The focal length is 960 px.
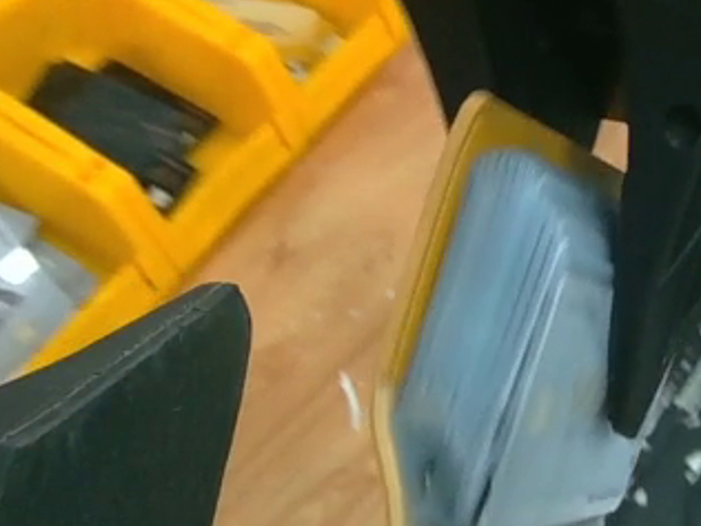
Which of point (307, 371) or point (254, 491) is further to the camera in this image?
point (307, 371)

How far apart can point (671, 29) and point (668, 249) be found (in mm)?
50

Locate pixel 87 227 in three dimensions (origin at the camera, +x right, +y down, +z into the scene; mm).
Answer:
(-137, -20, 537)

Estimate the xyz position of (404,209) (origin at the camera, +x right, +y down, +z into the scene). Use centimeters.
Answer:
(3.7, -3.5, 62.0)

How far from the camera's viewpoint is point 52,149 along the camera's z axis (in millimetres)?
518

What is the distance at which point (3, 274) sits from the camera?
0.538 metres

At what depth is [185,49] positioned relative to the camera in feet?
1.945

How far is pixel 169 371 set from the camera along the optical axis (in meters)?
0.129

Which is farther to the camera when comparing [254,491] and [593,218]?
[254,491]

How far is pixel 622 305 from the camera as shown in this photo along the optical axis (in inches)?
7.81

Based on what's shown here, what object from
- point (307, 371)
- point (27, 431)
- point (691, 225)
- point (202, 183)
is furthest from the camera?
point (202, 183)

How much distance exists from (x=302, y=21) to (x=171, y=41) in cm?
10.9

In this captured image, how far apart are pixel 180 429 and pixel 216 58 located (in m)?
0.472

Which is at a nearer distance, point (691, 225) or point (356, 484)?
point (691, 225)

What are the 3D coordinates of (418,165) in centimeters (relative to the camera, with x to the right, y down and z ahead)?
(4.6, -6.6, 64.0)

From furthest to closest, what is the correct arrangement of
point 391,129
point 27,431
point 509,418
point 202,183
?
1. point 391,129
2. point 202,183
3. point 509,418
4. point 27,431

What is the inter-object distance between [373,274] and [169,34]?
0.621ft

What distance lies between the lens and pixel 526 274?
17.8 cm

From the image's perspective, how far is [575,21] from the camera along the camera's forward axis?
0.664ft

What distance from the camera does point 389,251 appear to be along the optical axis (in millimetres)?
603

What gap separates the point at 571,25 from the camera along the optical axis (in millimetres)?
204

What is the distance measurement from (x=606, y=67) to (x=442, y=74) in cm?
4.2

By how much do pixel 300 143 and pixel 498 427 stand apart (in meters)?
0.441
